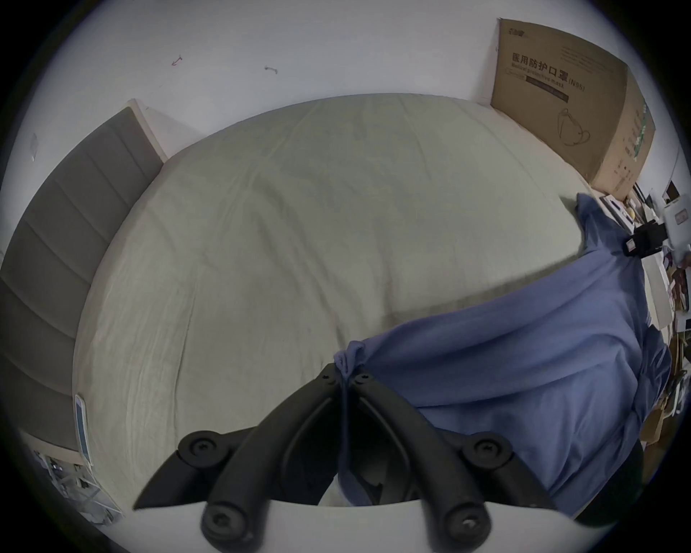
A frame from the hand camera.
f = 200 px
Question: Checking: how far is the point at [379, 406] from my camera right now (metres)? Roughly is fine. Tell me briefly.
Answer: Close to 0.07 m.

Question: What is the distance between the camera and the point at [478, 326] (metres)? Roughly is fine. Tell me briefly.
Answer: Close to 0.12 m.

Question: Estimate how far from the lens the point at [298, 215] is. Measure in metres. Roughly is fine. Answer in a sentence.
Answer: I'd say 0.22 m.

